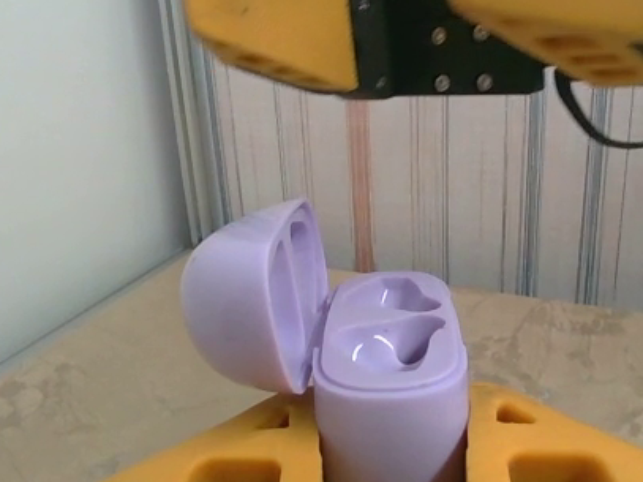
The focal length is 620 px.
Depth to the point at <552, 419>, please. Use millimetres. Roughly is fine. about 77 millimeters
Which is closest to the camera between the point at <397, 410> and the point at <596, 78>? the point at <397, 410>
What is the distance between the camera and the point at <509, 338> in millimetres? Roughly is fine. about 628 millimeters
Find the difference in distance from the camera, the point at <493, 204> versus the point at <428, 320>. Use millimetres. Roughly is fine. about 669 millimeters
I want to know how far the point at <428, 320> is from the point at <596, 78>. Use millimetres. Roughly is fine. about 71 millimeters
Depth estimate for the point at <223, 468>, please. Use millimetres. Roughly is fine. about 74 millimeters
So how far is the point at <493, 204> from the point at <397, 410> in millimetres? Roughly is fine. about 715 millimeters
